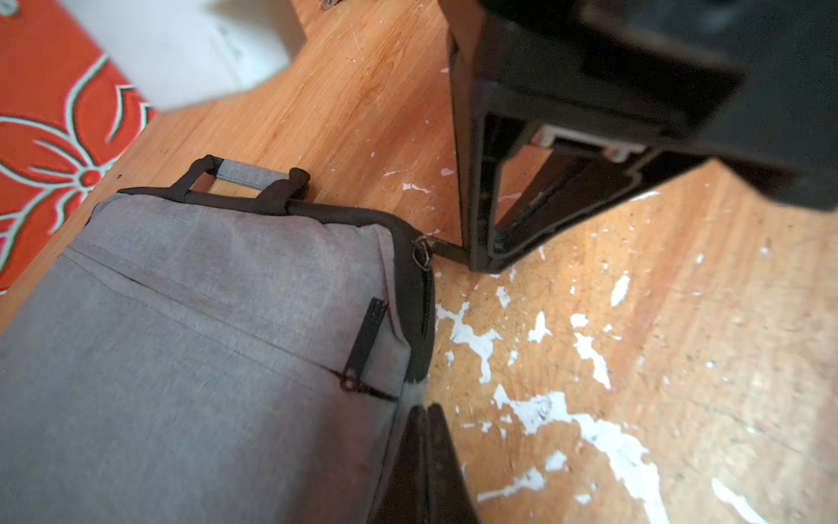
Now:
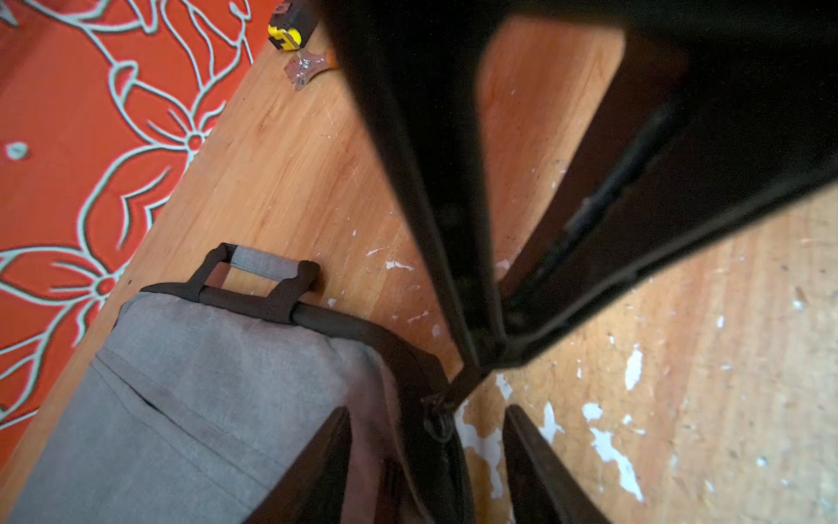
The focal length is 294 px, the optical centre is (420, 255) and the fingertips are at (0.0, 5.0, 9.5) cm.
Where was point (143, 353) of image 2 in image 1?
[124, 242]
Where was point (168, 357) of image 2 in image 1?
[152, 245]
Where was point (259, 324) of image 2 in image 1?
[252, 215]
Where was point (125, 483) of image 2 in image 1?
[109, 342]
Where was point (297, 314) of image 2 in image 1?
[292, 206]
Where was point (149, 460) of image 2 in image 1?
[134, 324]
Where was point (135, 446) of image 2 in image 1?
[118, 314]
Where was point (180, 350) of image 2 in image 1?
[166, 238]
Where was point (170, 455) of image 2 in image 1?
[156, 318]
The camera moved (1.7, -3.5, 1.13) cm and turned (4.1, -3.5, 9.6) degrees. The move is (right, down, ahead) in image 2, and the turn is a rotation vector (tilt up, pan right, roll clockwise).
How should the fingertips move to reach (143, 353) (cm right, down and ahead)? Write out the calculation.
In image 1: (124, 242)
Lens distortion: small, but non-square pixels can throw off triangulation
Depth by eye: about 23.6 cm
Right of the camera: about -22.4 cm
Down from the camera: about 7.4 cm
Offset = (right, down, depth) - fingertips = (-22.4, 7.4, 23.6) - (0.0, 5.0, 9.5) = (-22.4, 2.4, 14.1) cm
If I closed now, would that point be between the fingertips? no
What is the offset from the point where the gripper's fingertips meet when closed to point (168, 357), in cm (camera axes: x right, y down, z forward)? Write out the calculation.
In image 1: (152, 245)
Lens distortion: small, but non-square pixels can throw off triangulation
Depth by eye: about 22.1 cm
Right of the camera: about -19.1 cm
Down from the camera: about 7.2 cm
Offset = (right, down, depth) - fingertips = (-19.1, 7.2, 22.1) - (0.0, 5.0, 9.5) = (-19.1, 2.2, 12.6) cm
If I closed now, would that point be between the fingertips? no
